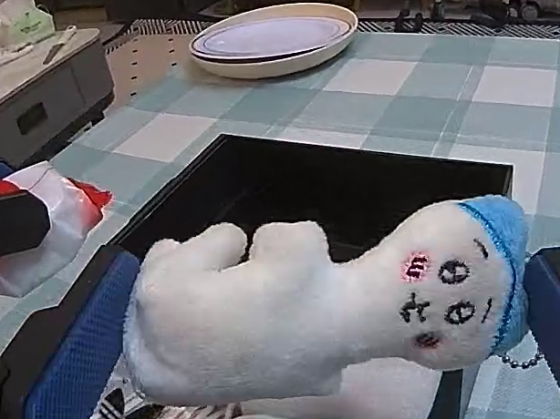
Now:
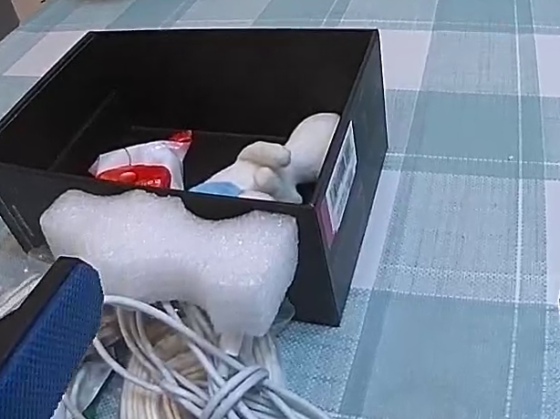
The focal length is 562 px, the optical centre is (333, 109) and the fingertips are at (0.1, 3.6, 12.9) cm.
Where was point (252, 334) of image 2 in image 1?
out of view
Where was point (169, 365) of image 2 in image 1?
out of view
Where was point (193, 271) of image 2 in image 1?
[342, 393]
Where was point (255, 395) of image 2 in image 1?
out of view
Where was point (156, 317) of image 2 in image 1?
out of view
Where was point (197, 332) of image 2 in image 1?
out of view
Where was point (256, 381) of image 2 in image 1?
out of view
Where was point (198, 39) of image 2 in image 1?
[330, 155]
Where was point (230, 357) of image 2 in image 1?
out of view
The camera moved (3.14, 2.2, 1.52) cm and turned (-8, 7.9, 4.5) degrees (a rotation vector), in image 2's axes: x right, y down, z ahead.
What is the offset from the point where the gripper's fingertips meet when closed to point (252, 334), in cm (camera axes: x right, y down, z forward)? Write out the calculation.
In image 1: out of view, so can't triangulate
Depth by eye ≈ 16.1 cm
Right of the camera ≈ -2.5 cm
Down from the camera ≈ 6.9 cm
Offset = (right, down, depth) - fingertips = (-2.5, 6.9, 16.1) - (0.1, 3.6, 12.9) = (-2.6, 3.3, 3.2) cm
Between the fingers? no
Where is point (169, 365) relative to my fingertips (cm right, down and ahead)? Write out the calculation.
In image 1: out of view, so can't triangulate
Depth by eye ≈ 18.3 cm
Right of the camera ≈ -6.0 cm
Down from the camera ≈ 9.3 cm
Offset = (right, down, depth) - fingertips = (-6.0, 9.3, 18.3) - (0.1, 3.6, 12.9) = (-6.1, 5.7, 5.4) cm
Between the fingers? no
